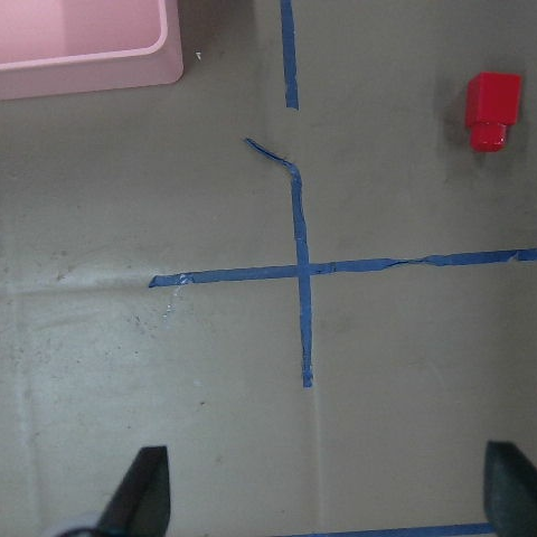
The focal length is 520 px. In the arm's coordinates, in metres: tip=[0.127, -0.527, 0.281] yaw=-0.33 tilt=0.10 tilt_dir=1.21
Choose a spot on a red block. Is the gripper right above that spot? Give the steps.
Red block: at (492, 92)
Going straight down, the gripper lands at: (299, 331)
Offset right in the picture ≈ 0.151 m
Offset up in the picture ≈ 0.187 m
Picture right, in the arm's axes = (cos(yaw), sin(yaw)) = (cos(-0.33), sin(-0.33)) = (0.946, -0.324)
Picture up, in the arm's axes = (-sin(yaw), cos(yaw)) = (0.324, 0.946)
Move = offset right × picture right + offset up × picture up = 0.151 × (0.946, -0.324) + 0.187 × (0.324, 0.946) = (0.203, 0.128) m
Target = tip + move = (0.127, -0.527) + (0.203, 0.128) = (0.330, -0.399) m
Length of the move = √(0.203² + 0.128²) = 0.240 m
Lined up (within 0.02 m)? 0.240 ≥ 0.02, so no
